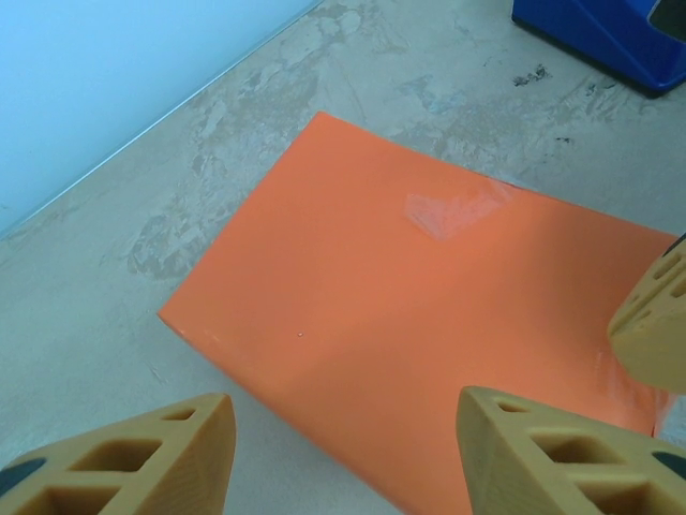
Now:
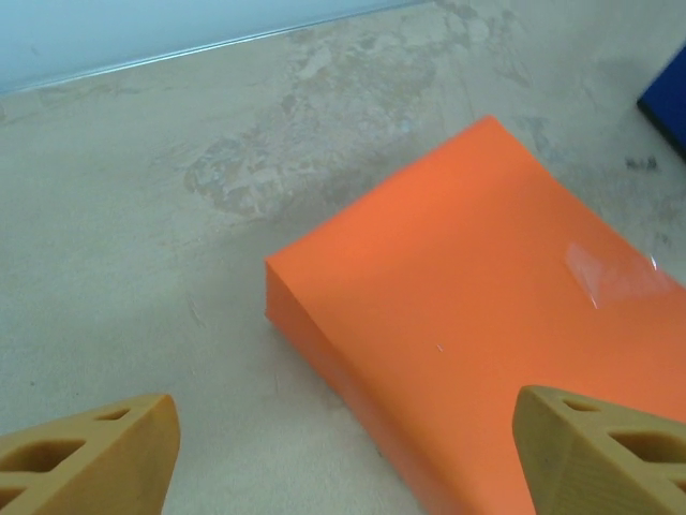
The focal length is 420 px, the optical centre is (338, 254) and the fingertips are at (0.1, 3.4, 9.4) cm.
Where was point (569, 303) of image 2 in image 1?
[413, 249]
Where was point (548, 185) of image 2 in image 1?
[384, 150]
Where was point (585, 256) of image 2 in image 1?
[426, 201]
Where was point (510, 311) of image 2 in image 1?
[360, 278]
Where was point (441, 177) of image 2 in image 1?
[285, 184]
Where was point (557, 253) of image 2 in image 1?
[398, 209]
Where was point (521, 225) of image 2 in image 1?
[362, 197]
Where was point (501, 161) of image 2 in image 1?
[337, 147]
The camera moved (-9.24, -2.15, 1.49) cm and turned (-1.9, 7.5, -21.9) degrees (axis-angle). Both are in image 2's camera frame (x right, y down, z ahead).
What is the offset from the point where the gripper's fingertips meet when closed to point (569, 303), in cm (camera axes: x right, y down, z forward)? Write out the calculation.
Match in image 1: (413, 249)
Lens distortion: small
With the camera's turn undone = (413, 249) rotated by (1.9, -7.5, 21.9) degrees = (358, 253)
Disparity in x = 358 − 569 = -211 px
Pixels from centre = 358 − 338 = 20 px
Depth = (focal length × move right − pixels from centre × move ahead) / disparity = (420 × (-9.24) − 20 × 1.49) / (-211) = (-3880.8 − 29.8) / (-211) = -3910.6 / (-211) = 18.5 cm
Right of the camera = (x − centre x) × depth / focal length = (569 − 338) × 18.5 / 420 = 10.2 cm
Down from the camera = (y − centre y) × depth / focal length = (303 − 254) × 18.5 / 420 = 2.2 cm
Offset = (right, down, depth) − fingertips = (10.2, 2.2, 18.5) − (0.1, 3.4, 9.4) = (10.1, -1.2, 9.1) cm
Between the fingers? no
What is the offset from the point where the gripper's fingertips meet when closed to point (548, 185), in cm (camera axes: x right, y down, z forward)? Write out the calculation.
Match in image 1: (384, 150)
Lens distortion: small
With the camera's turn undone = (384, 150) rotated by (1.9, -7.5, 21.9) degrees = (368, 151)
Disparity in x = 368 − 548 = -180 px
Pixels from centre = 368 − 338 = 30 px
Depth = (focal length × move right − pixels from centre × move ahead) / disparity = (420 × (-9.24) − 30 × 1.49) / (-180) = (-3880.8 − 44.7) / (-180) = -3925.5 / (-180) = 21.8 cm
Right of the camera ≈ 11.0 cm
Down from the camera ≈ -3.7 cm
Offset = (right, down, depth) − fingertips = (11.0, -3.7, 21.8) − (0.1, 3.4, 9.4) = (10.9, -7.1, 12.4) cm
Between the fingers? no
